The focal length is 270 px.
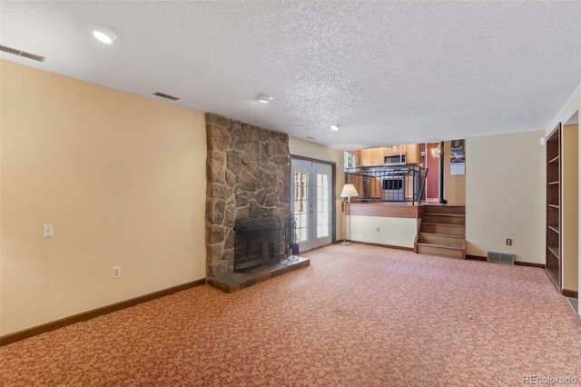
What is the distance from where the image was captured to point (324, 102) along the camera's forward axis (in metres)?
3.51

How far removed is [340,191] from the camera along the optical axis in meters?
7.27

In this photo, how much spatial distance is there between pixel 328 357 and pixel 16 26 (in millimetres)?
3431

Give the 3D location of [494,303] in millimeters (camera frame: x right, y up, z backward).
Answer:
(2477, -1340, -3309)

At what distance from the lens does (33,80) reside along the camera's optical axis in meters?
2.61

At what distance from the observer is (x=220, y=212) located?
412 centimetres

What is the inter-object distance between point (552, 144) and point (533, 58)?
3.13 metres

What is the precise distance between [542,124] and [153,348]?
20.9 ft

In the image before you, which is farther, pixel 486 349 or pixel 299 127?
pixel 299 127

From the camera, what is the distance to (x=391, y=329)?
8.79 feet

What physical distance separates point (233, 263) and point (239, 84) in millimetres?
2679

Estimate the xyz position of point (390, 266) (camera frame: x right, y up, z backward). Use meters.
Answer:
(1.83, -1.33, -4.97)

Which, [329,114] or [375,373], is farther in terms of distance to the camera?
[329,114]

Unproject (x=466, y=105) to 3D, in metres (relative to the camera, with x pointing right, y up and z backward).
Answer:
(2.34, 1.17, -3.63)

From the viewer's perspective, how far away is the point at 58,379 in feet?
6.47

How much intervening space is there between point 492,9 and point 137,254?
159 inches

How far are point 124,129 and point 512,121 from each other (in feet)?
18.5

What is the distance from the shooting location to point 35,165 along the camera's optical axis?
2615 millimetres

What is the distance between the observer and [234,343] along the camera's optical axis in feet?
7.92

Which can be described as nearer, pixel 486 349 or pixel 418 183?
pixel 486 349

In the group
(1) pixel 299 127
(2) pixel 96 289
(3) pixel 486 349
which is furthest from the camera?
(1) pixel 299 127

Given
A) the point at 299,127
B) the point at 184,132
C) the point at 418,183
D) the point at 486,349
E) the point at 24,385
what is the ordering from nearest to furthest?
the point at 24,385
the point at 486,349
the point at 184,132
the point at 299,127
the point at 418,183

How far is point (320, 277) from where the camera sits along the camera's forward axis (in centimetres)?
433
